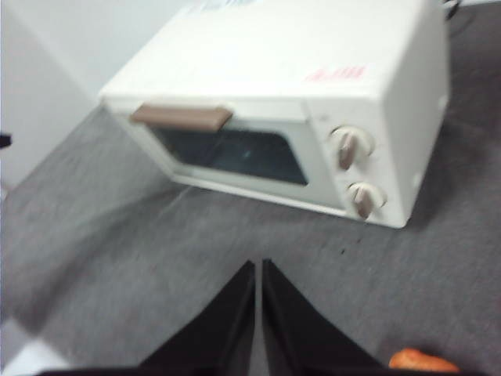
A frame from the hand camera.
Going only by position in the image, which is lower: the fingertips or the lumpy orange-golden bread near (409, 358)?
The lumpy orange-golden bread near (409, 358).
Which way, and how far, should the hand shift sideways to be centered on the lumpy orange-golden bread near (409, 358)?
4.9 in right.
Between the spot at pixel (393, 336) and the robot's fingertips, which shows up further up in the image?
The robot's fingertips.
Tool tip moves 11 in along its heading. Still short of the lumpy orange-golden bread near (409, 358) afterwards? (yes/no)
No
